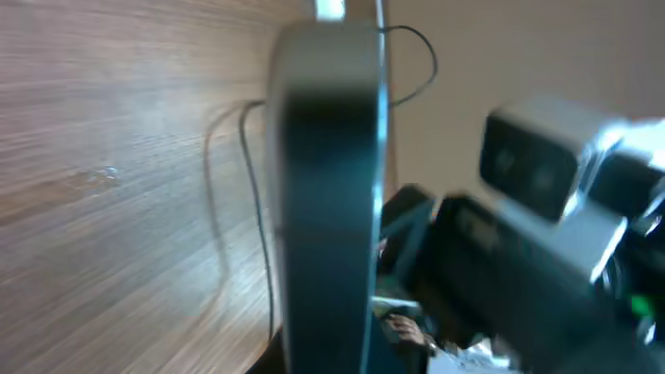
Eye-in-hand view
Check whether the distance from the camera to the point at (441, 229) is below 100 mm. Nope.
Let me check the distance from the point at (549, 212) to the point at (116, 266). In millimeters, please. That's roughly 250 mm.
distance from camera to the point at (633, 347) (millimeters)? Somewhere near 116 mm.
